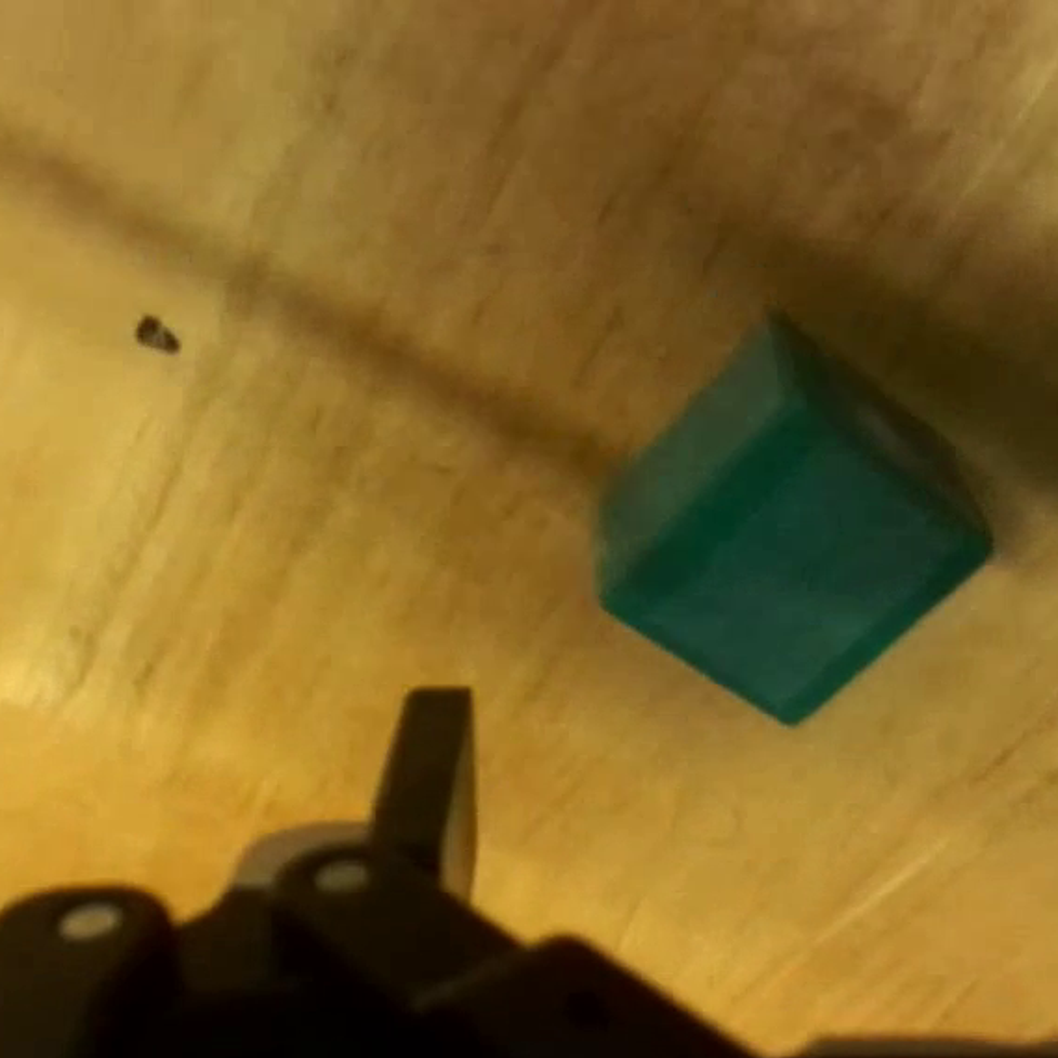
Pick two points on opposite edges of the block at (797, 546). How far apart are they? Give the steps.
Actual size ≈ 4.3 cm
Endpoints: (667, 425), (896, 638)
Size in pixels = √((896 - 667)² + (638 - 425)²) = 313 px
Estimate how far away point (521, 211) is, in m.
0.176
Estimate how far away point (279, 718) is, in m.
0.225
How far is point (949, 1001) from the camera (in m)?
0.261
